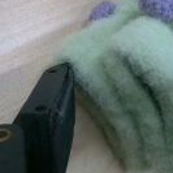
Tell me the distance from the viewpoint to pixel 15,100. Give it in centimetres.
10.4
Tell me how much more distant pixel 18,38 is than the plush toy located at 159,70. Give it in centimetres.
2.5
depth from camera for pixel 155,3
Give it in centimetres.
10.0
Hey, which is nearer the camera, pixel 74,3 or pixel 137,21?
pixel 137,21
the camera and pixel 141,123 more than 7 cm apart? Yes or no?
Yes.
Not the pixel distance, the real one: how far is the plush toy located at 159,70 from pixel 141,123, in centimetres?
2.6
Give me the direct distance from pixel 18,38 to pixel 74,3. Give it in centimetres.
3.4
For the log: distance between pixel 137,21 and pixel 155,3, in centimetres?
0.9
